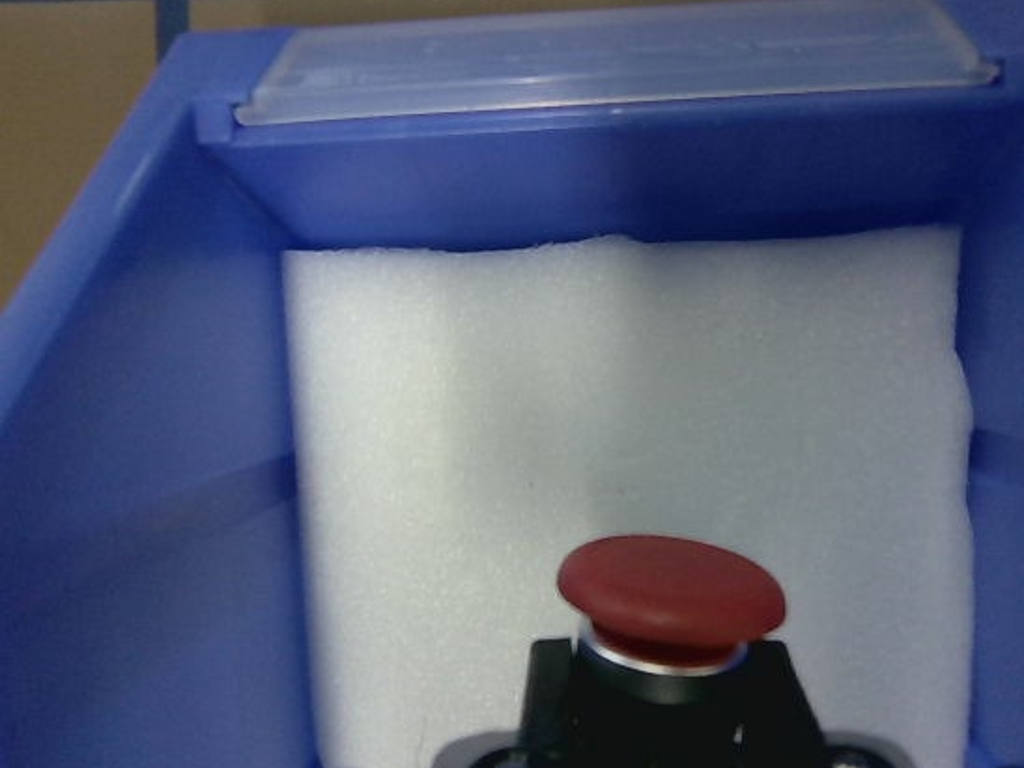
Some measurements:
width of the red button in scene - 3.8 cm.
